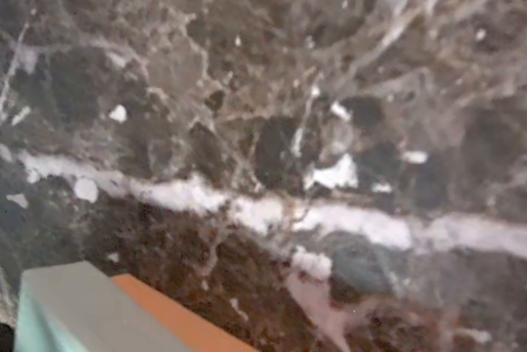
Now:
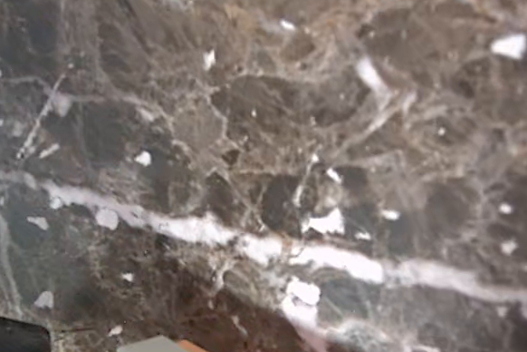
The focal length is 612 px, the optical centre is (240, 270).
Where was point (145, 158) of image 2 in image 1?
[120, 113]
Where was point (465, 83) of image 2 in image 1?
out of view
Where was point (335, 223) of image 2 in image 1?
[345, 174]
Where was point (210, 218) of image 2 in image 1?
[197, 179]
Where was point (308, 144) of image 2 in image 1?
[306, 74]
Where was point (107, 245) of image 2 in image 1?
[88, 221]
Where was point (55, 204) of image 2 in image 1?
[32, 177]
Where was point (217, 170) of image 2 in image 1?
[201, 119]
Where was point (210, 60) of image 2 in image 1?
out of view
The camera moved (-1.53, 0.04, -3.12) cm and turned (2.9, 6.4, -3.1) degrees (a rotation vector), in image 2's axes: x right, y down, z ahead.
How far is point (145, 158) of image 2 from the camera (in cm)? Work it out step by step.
In image 1: (120, 113)
Lens distortion: small, but non-square pixels can throw off triangulation
Depth ≈ 17.0 cm
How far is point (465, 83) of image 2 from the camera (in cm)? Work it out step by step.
In image 1: out of view, so can't triangulate
Depth ≈ 12.9 cm
